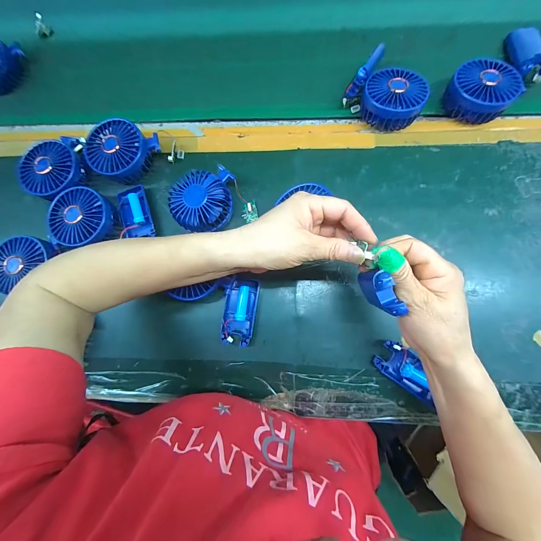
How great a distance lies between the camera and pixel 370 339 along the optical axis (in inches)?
13.54

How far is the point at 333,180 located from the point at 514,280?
280 mm

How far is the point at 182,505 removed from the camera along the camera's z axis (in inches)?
6.90

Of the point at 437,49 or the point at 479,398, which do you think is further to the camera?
the point at 437,49

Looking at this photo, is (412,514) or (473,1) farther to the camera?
(412,514)

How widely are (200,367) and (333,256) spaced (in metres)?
0.26

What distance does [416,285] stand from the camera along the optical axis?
22.2cm

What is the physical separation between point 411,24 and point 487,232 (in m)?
0.35

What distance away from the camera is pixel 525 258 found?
0.34 metres

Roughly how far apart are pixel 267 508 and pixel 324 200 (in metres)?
0.26

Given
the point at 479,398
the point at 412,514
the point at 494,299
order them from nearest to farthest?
the point at 479,398 < the point at 494,299 < the point at 412,514

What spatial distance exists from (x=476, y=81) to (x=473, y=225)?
0.637 ft

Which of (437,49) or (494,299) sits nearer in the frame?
(494,299)

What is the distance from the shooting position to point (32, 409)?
17.3 cm

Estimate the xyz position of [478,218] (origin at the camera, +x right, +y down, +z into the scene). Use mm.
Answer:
(292, -73, 352)

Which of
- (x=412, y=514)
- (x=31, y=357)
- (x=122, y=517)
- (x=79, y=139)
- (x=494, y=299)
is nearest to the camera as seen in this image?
(x=122, y=517)

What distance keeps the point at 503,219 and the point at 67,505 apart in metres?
0.53

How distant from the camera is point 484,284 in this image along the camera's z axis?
1.118 ft

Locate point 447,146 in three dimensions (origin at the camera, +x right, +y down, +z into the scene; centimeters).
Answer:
(26.0, -18.2, 36.8)

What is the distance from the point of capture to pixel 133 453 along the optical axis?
203 mm

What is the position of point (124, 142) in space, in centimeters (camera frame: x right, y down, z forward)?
(-20.8, -18.2, 35.6)

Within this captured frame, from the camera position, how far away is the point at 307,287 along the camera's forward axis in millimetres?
357

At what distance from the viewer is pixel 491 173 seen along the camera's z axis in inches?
14.08
